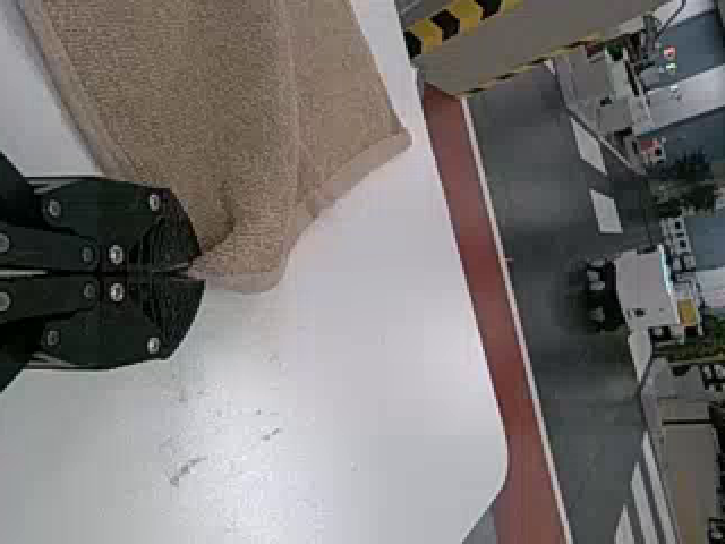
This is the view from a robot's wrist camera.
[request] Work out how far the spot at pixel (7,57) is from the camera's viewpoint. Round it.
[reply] 18 centimeters
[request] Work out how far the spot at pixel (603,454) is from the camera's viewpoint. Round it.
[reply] 380 centimeters
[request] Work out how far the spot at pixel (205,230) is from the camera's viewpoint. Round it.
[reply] 23 centimeters
